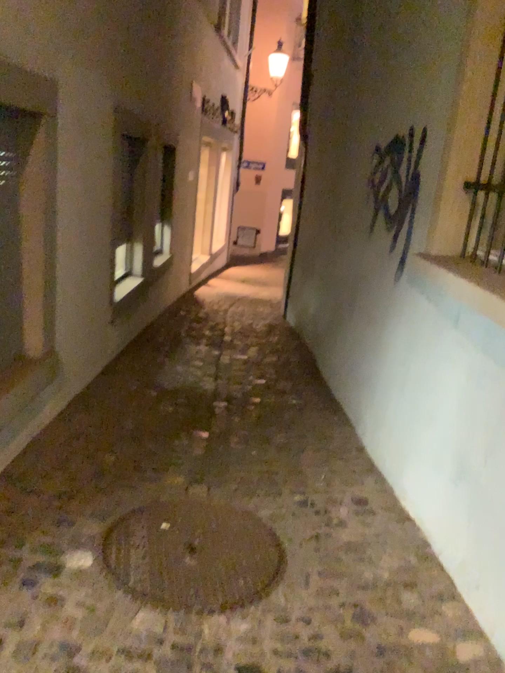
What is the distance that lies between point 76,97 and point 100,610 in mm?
2403

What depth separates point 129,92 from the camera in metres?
3.95

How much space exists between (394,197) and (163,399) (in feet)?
6.23

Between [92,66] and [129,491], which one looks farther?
[92,66]

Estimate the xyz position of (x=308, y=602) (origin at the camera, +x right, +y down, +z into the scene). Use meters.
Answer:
(0.19, 0.94, 1.92)

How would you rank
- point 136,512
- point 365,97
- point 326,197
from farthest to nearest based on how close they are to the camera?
point 326,197, point 365,97, point 136,512

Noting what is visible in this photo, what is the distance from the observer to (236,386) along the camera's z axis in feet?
13.4

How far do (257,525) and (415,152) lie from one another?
76.4 inches

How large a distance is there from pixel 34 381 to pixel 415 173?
214cm

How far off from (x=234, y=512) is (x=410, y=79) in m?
2.37

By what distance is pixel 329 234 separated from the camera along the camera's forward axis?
15.6ft

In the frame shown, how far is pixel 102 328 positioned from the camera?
3982 mm

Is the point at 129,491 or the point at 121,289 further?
the point at 121,289

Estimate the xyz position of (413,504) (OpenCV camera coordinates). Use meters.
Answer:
(0.70, 0.76, 2.44)

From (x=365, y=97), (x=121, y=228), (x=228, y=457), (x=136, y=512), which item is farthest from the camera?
(x=121, y=228)

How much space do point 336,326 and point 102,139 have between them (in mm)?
2066

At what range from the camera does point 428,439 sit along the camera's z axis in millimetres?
2354

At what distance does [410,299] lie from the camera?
107 inches

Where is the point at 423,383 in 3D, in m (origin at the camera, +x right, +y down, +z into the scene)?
(0.76, 0.24, 2.48)

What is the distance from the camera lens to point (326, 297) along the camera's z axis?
4.66m

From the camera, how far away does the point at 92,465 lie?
8.81ft

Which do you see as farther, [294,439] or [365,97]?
[365,97]

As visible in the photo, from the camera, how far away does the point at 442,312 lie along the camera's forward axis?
7.73 feet
